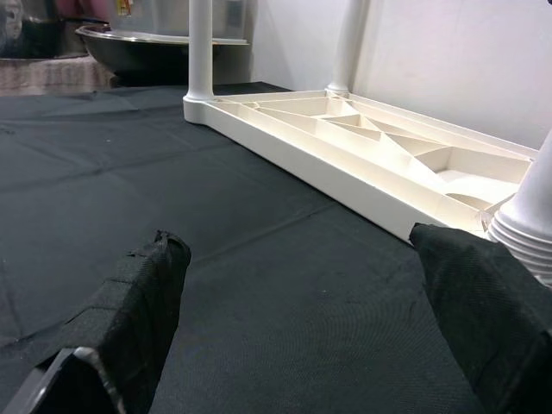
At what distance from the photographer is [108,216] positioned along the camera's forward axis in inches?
11.52

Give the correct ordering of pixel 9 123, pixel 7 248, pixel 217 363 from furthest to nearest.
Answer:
pixel 9 123 > pixel 7 248 > pixel 217 363

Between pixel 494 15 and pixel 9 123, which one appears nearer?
pixel 9 123

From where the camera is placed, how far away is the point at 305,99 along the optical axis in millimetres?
661

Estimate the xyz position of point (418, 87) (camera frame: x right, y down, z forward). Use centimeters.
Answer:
(26.2, -23.1, 68.0)

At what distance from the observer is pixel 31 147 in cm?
39.7

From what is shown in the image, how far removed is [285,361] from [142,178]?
25.2 cm

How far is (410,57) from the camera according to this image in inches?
26.63

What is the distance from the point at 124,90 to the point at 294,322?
0.636 meters

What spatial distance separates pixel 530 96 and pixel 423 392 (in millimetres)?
569

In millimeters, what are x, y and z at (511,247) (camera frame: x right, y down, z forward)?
(159, 28, 245)

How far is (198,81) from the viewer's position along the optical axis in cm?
54.8

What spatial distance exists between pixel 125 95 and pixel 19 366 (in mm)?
581

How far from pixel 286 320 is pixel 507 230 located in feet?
0.551

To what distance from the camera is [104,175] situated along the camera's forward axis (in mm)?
357

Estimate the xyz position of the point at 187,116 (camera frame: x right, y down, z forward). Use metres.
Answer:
(-0.152, -0.144, 0.563)

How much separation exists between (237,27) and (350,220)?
802 mm

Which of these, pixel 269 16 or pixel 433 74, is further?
pixel 269 16

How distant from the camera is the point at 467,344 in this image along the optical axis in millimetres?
79

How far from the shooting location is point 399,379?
0.187 metres

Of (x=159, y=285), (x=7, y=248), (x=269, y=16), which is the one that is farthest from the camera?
(x=269, y=16)

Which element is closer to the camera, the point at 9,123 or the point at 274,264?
the point at 274,264

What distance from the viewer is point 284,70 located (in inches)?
35.15
